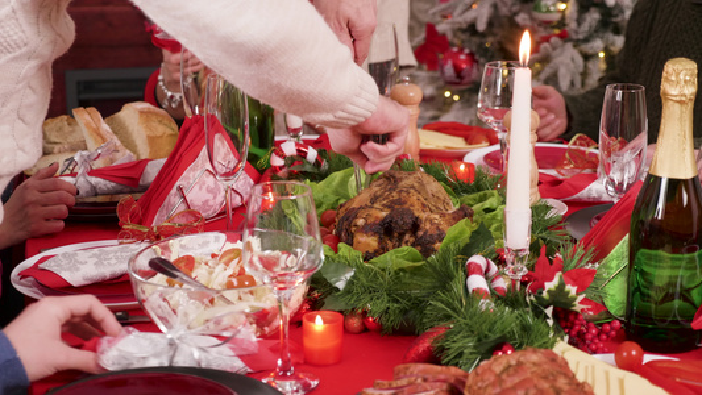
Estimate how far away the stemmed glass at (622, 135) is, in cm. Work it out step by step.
Opposite edges: (620, 83), (616, 202)
True span ≈ 15.4 cm
Span in pixels = √((620 − 616)² + (202 − 83)²) = 119 px
Focal length ≈ 1500 px
Distance from the camera = focal length × true span / span in pixels = 1500 × 15.4 / 119 = 194.1 cm
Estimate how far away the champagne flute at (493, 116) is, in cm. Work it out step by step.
Opposite edges: (516, 61), (502, 172)
True span ≈ 16.1 cm
Span in pixels = √((516 − 502)² + (172 − 61)²) = 112 px
Distance from the camera = focal length × true span / span in pixels = 1500 × 16.1 / 112 = 215.6 cm
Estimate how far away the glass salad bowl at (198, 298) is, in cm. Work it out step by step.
Opposite edges: (131, 285), (273, 290)
True span ≈ 14.7 cm
Span in pixels = √((273 − 131)² + (290 − 285)²) = 142 px
Distance from the camera = focal length × true span / span in pixels = 1500 × 14.7 / 142 = 155.3 cm
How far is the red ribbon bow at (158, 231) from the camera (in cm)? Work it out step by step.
Opposite edges: (118, 221), (204, 218)
True span ≈ 10.8 cm
Span in pixels = √((204 − 118)² + (221 − 218)²) = 86 px
Distance from the camera = focal length × true span / span in pixels = 1500 × 10.8 / 86 = 188.4 cm
